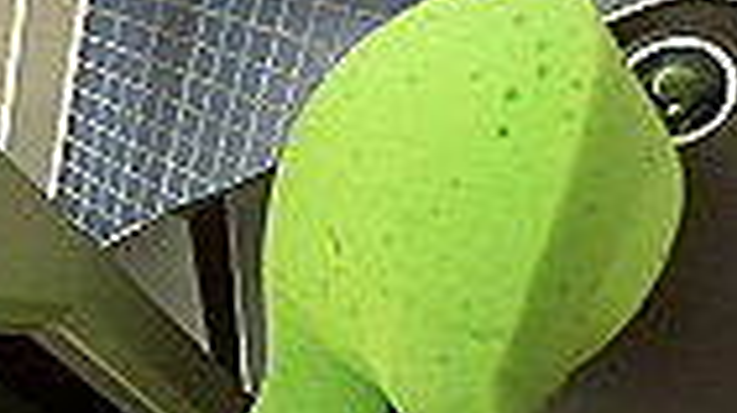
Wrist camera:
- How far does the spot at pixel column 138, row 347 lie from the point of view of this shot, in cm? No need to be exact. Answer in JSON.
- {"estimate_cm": 17}
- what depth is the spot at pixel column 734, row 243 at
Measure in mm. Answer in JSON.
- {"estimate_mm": 226}
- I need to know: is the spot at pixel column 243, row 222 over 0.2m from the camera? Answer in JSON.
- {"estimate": true}
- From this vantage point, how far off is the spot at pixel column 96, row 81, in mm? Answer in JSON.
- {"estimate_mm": 862}
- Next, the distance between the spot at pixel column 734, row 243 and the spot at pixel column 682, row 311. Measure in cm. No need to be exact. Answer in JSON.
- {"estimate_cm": 4}
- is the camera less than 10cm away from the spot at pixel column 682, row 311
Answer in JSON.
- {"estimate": false}
